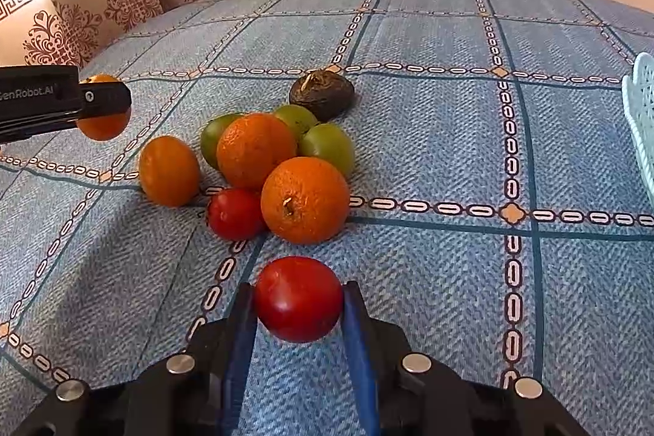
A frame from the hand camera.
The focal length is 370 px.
**In a depth map where nearer surfaces are rendered brighter, which of the red tomato near x=296, y=291 or the dark brown fruit near x=323, y=92 would appear brighter?**
the red tomato

**Sorting the dark brown fruit near x=323, y=92 and the red tomato near x=296, y=291 by pixel row counted from the top, smallest first, which ends up first in the list: the dark brown fruit near x=323, y=92 or the red tomato near x=296, y=291?**
the dark brown fruit

